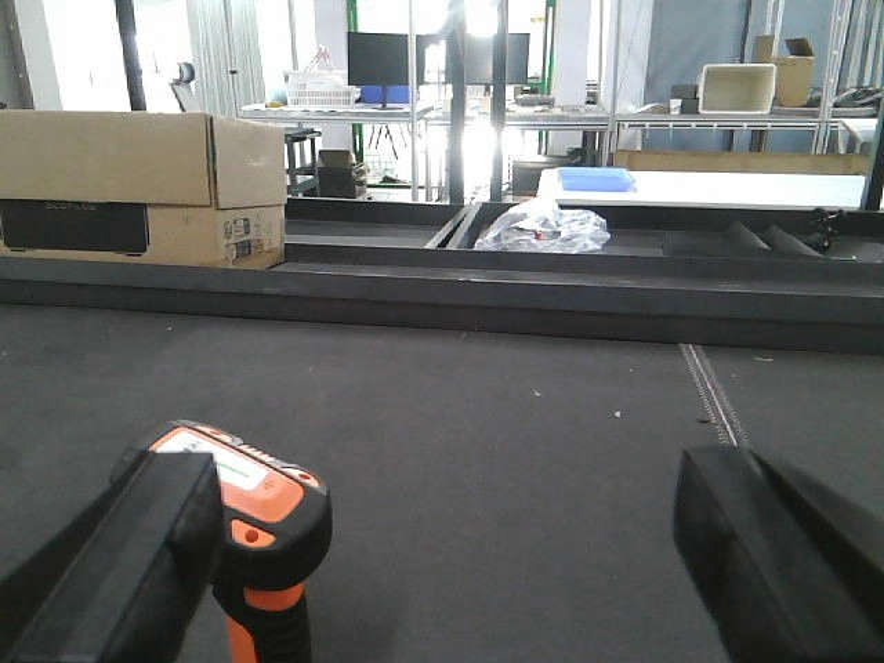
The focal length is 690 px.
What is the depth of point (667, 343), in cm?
92.1
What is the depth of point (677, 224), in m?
1.859
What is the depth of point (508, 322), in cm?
95.6
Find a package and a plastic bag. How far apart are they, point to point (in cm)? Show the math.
Package: at (120, 187), depth ~ 102.3 cm
Plastic bag: at (535, 227), depth ~ 163.5 cm
Offset across the image ~ 69.6 cm
Depth offset = 163.5 - 102.3 = 61.2 cm
Total distance = sqrt(offset across the image**2 + depth offset**2) = sqrt(69.6**2 + 61.2**2) = 92.7 cm
